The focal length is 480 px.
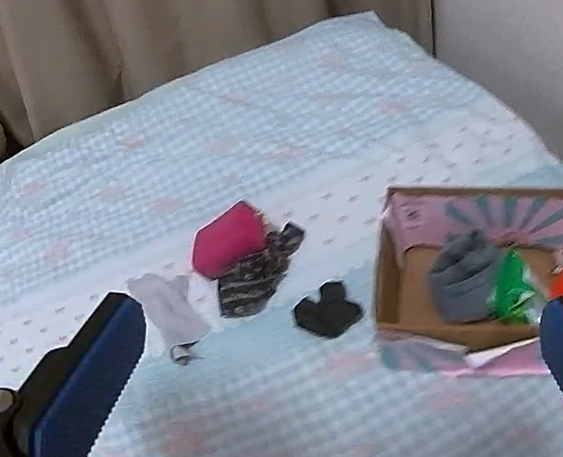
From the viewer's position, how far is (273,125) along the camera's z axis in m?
0.712

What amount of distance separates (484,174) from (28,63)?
0.852 metres

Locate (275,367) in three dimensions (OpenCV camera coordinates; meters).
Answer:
(-0.009, 0.143, 0.474)

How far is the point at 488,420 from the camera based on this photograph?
0.387m

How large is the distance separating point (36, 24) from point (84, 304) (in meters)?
0.579

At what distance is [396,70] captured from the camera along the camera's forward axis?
0.739 metres

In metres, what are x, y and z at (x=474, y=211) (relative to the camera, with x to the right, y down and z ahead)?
(0.201, -0.015, 0.468)

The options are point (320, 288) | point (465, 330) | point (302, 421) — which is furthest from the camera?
point (320, 288)

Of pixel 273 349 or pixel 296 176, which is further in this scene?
pixel 296 176

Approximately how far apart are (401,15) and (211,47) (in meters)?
0.434

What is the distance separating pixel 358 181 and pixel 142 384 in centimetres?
37.0

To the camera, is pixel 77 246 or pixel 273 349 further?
pixel 77 246

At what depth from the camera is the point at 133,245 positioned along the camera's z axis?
61.8cm

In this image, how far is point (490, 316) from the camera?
1.428 ft

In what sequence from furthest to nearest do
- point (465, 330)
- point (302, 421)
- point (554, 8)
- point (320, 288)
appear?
point (554, 8) > point (320, 288) > point (302, 421) > point (465, 330)

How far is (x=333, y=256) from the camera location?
551 millimetres

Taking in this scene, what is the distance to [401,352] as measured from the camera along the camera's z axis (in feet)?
1.371

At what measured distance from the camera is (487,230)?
484mm

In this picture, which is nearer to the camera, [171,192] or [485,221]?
[485,221]

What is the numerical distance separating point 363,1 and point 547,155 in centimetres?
58.1

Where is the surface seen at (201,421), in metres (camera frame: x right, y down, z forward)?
(-0.083, 0.194, 0.446)

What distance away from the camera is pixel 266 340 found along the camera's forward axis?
19.60 inches

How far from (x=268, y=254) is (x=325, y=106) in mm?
286
